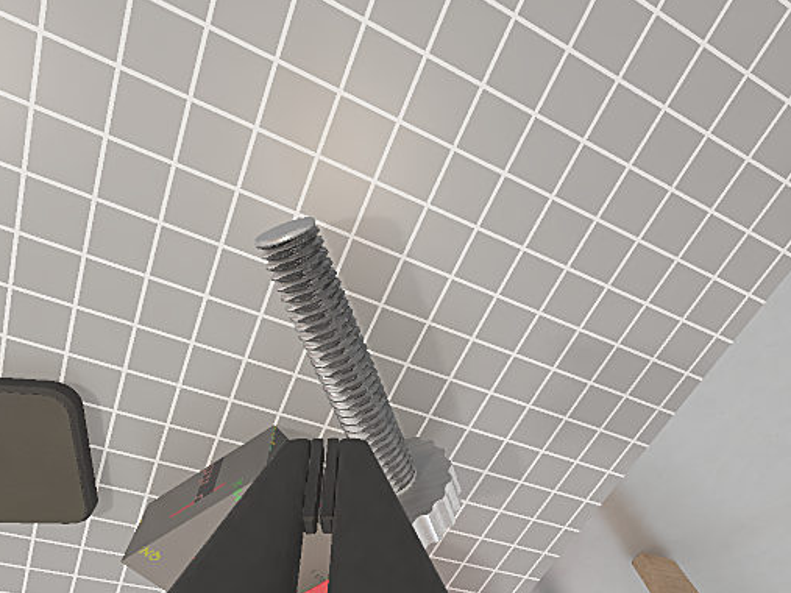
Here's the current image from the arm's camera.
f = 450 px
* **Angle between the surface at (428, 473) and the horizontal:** 90 degrees
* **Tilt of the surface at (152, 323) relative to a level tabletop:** 0 degrees
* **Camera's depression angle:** 68 degrees
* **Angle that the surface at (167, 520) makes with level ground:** 90 degrees
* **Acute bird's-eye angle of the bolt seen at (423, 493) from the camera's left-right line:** 72 degrees
